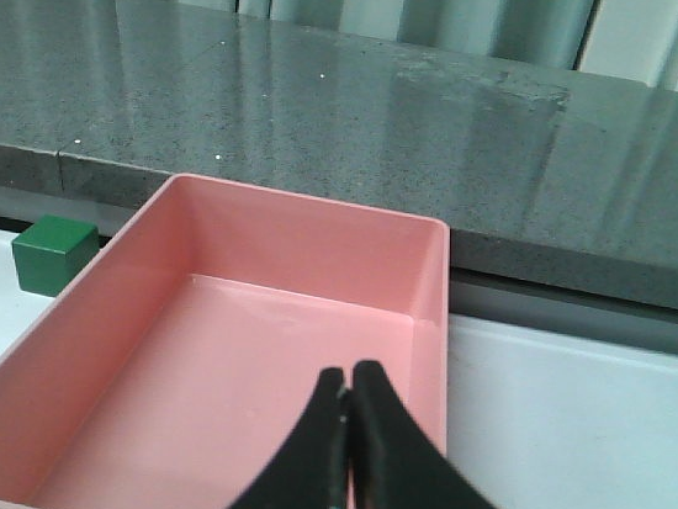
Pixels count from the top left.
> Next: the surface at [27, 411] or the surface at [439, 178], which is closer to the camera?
surface at [27, 411]
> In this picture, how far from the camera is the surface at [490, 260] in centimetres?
53.0
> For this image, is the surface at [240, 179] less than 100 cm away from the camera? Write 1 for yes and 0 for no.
1
